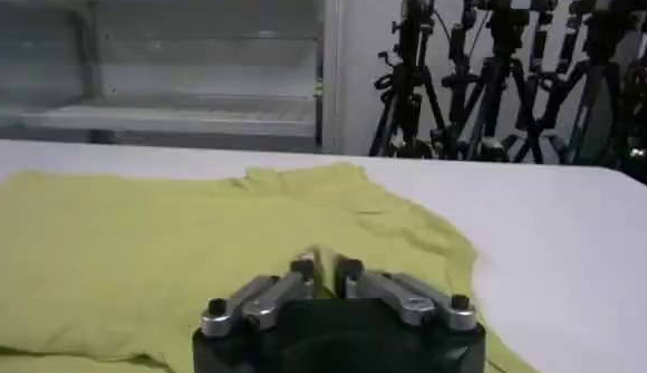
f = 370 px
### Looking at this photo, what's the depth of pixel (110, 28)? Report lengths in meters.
1.352 m

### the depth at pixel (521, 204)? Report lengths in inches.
16.4 in

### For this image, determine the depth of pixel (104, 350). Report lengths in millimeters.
208 mm

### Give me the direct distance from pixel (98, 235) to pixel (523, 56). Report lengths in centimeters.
141.0 cm

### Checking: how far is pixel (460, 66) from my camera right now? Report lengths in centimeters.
105.2 cm

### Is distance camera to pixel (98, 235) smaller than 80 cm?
yes

